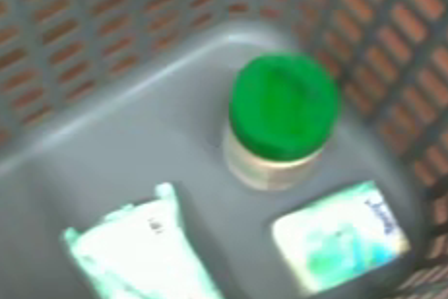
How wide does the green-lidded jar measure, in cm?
about 6.3 cm
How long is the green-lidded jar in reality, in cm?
about 9.2 cm
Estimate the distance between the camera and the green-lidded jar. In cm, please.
about 39.0 cm
